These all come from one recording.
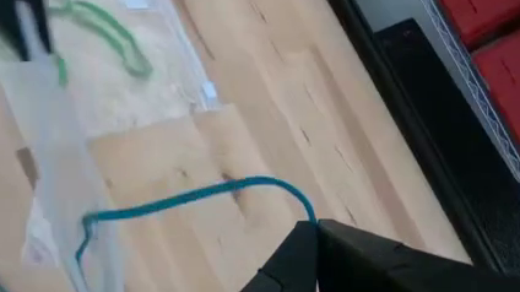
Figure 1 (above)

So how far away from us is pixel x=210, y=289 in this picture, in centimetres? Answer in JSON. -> {"value_cm": 30}
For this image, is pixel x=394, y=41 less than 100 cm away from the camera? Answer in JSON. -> {"value": true}
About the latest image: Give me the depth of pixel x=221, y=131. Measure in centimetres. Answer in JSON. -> {"value_cm": 35}
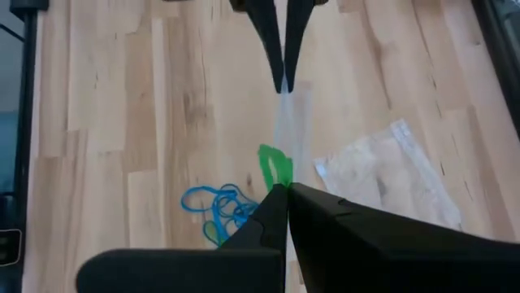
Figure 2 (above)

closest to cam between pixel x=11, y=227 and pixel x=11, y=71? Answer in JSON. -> {"value": "pixel x=11, y=227"}
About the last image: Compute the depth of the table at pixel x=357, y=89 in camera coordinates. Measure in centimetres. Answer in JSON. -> {"value_cm": 41}
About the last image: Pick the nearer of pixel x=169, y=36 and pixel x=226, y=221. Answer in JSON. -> {"value": "pixel x=226, y=221"}
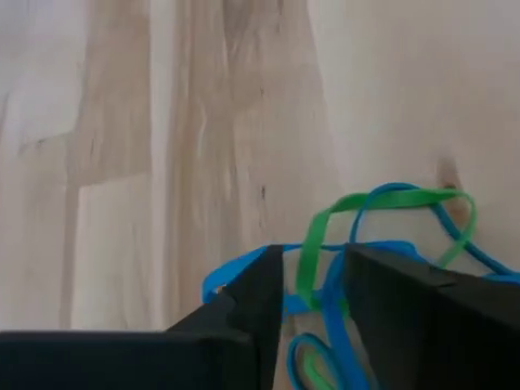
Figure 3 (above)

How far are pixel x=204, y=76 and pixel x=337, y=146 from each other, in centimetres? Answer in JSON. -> {"value_cm": 8}
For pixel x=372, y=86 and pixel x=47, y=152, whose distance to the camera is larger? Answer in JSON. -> {"value": "pixel x=47, y=152"}
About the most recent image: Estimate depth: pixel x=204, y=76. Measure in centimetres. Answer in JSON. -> {"value_cm": 18}
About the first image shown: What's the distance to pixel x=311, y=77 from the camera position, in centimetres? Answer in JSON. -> {"value_cm": 42}
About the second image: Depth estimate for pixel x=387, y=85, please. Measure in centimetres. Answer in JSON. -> {"value_cm": 41}
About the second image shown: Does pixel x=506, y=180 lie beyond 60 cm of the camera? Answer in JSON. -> {"value": false}
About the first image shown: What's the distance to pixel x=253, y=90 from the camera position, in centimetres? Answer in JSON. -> {"value_cm": 38}
